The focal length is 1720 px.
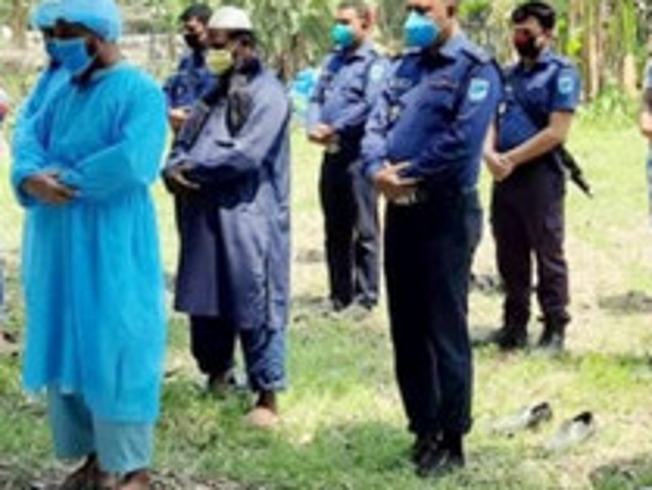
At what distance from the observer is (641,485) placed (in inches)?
232

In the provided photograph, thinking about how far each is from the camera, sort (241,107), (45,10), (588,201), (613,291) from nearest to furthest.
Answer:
(45,10)
(241,107)
(613,291)
(588,201)

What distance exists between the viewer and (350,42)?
9314mm

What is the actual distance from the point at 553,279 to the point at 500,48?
54.3 feet

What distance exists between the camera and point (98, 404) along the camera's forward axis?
5.45 metres

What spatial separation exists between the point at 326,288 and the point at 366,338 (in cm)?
161

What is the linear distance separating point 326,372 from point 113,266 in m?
2.54

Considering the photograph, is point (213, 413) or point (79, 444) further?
point (213, 413)

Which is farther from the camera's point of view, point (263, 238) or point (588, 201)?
point (588, 201)

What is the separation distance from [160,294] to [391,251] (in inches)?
39.1

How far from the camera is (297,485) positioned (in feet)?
19.6

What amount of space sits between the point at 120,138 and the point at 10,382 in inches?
98.1

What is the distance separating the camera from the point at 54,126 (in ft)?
18.4

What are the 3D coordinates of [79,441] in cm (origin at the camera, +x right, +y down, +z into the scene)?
(-82, 65, 571)

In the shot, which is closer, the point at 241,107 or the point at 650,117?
the point at 241,107

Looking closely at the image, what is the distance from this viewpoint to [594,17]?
2067 centimetres

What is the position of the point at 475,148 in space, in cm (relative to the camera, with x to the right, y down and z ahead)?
(52, -33, 594)

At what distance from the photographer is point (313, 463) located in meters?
6.21

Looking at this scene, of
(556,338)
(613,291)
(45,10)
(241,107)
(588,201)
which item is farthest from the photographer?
(588,201)

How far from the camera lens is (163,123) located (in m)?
5.41

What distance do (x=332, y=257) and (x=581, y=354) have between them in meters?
1.84

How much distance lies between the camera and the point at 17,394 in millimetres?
7386

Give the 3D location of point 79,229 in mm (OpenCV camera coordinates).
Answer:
(-776, -48, 5446)
